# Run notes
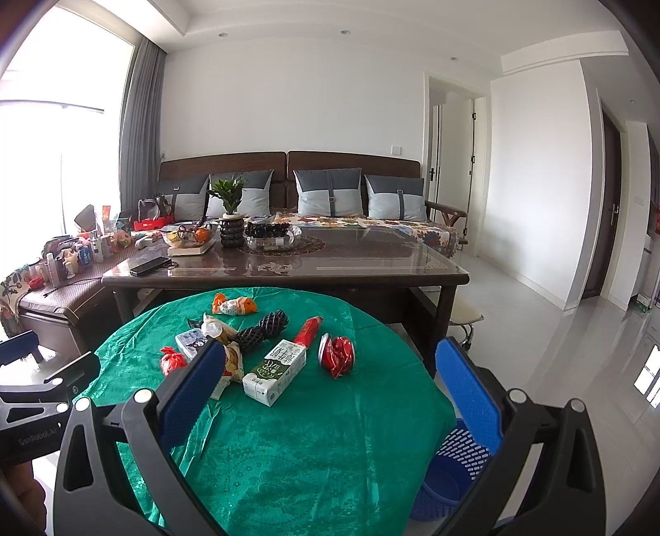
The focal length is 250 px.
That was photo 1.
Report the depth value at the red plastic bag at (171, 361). 34.8 cm
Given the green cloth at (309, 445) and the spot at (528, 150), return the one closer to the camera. the green cloth at (309, 445)
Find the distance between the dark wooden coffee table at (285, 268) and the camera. 78.5 cm
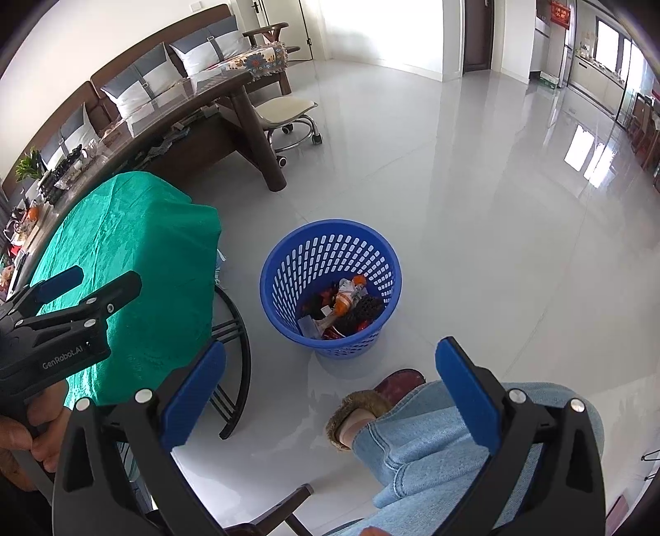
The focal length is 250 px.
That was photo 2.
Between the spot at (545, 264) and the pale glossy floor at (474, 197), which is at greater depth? the pale glossy floor at (474, 197)
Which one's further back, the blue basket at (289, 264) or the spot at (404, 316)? the spot at (404, 316)
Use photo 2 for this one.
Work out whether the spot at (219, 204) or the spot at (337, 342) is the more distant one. the spot at (219, 204)
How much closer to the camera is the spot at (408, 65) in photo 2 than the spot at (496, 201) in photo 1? 79.6 cm
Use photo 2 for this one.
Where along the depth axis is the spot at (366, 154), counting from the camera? 100.1 cm
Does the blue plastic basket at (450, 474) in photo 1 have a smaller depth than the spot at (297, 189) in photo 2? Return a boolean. true
